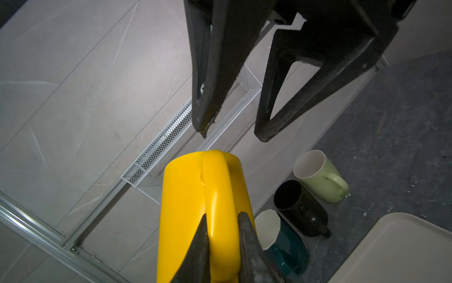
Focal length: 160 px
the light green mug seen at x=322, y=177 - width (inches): 2.9
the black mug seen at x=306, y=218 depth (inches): 12.6
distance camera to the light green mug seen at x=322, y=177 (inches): 13.5
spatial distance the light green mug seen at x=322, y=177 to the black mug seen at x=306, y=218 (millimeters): 88
